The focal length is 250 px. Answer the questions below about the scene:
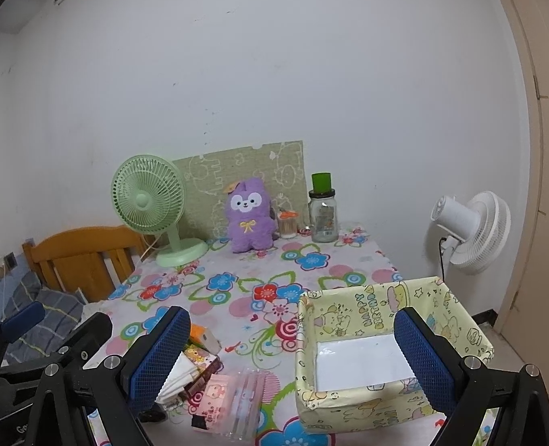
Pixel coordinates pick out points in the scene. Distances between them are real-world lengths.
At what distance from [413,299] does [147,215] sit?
2.000 feet

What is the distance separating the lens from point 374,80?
0.663 metres

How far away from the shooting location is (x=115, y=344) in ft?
1.207

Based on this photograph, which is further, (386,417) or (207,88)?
(207,88)

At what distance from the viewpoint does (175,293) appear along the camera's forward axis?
531mm

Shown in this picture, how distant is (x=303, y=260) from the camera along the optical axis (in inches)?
23.86

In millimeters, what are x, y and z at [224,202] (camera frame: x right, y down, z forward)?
(-166, -68, 811)

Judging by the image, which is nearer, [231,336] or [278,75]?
[231,336]

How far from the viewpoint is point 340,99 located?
0.694 meters

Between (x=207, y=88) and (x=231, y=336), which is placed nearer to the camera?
(x=231, y=336)

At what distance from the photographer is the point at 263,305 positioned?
1.484 feet

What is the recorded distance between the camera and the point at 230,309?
0.453 m

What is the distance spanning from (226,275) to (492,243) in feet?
2.447

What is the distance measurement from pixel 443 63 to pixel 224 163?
876 mm

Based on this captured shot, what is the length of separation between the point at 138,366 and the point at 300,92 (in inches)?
30.85

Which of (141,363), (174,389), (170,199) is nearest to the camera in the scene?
(141,363)

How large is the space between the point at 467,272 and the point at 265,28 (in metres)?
1.020

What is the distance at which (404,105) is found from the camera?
68.1cm

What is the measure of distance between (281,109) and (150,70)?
49.1cm

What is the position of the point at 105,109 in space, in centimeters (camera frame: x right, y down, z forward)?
(-63.8, -43.3, 70.2)

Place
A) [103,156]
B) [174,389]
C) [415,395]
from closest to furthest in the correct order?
[415,395]
[174,389]
[103,156]

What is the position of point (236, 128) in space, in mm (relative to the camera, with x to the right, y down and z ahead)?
(-122, -297, 734)

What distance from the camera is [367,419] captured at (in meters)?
0.168
